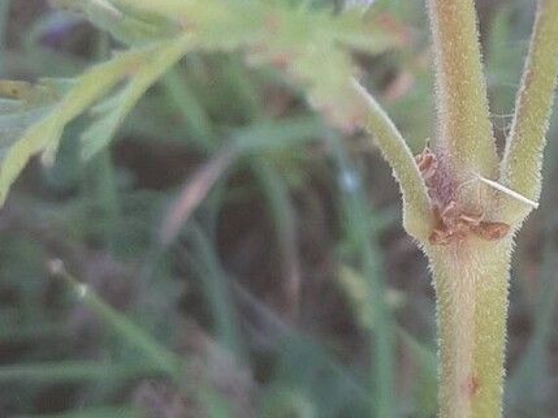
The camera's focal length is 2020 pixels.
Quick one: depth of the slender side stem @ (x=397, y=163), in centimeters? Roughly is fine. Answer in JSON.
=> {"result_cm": 13}
